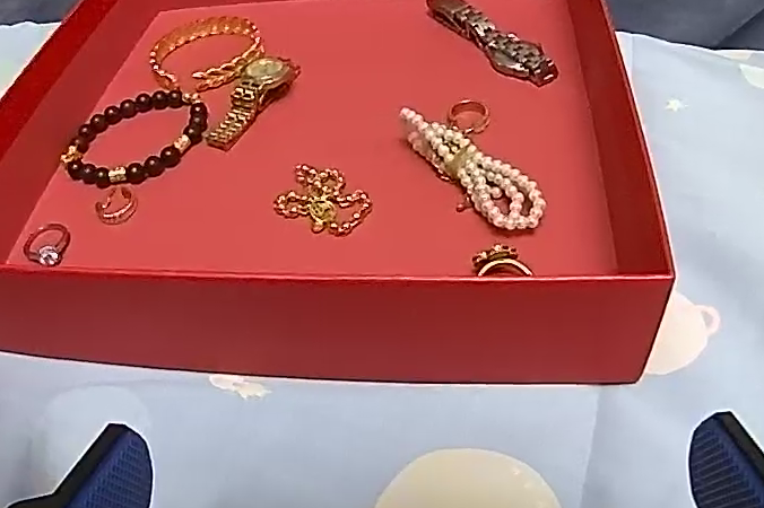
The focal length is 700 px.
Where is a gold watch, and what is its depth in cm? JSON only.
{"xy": [266, 79], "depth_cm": 29.8}
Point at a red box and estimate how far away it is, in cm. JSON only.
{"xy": [209, 282], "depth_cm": 17.3}
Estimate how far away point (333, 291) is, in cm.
17.3
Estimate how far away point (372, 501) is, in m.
0.18
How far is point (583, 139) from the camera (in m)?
0.27
